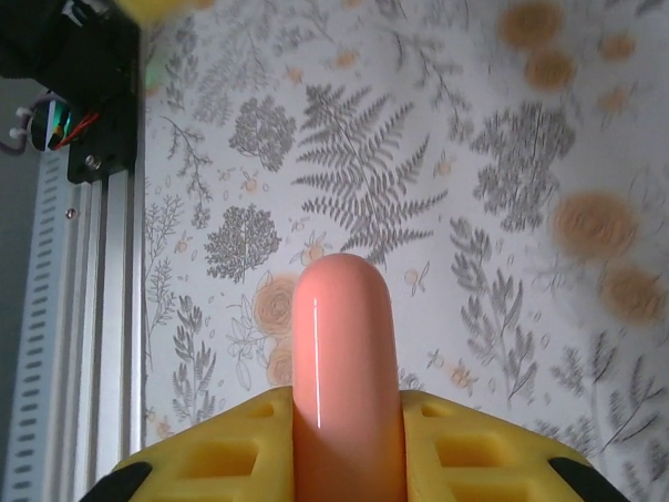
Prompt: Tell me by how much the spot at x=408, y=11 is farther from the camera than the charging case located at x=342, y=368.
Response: about 24.4 cm

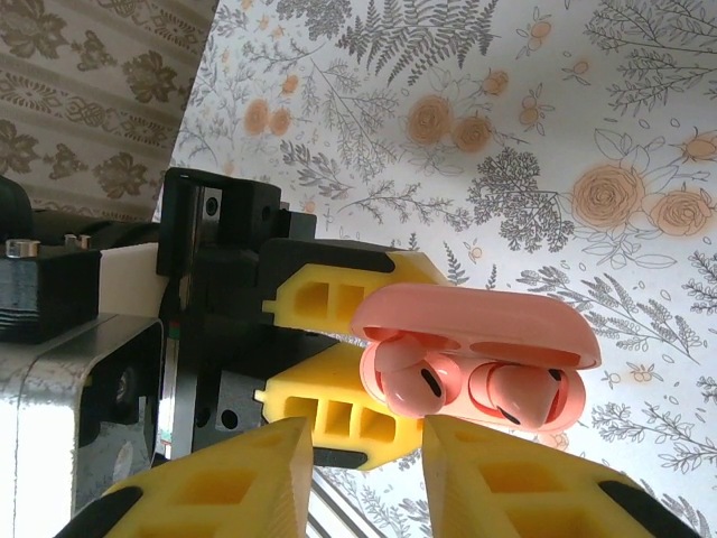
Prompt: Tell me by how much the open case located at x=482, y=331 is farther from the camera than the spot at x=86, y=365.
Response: about 2.3 cm

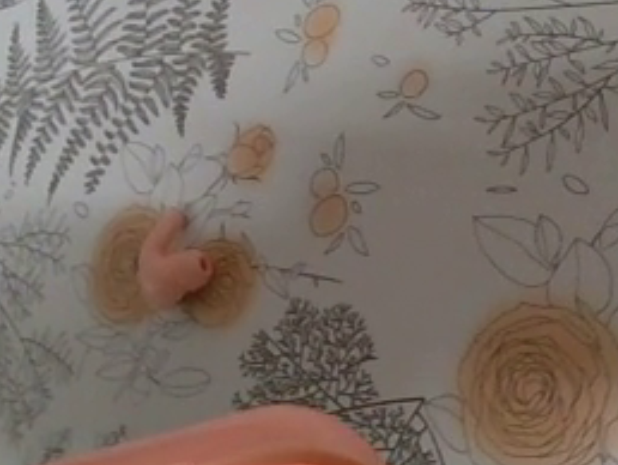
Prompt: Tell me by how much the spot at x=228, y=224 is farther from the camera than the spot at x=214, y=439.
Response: about 18.8 cm

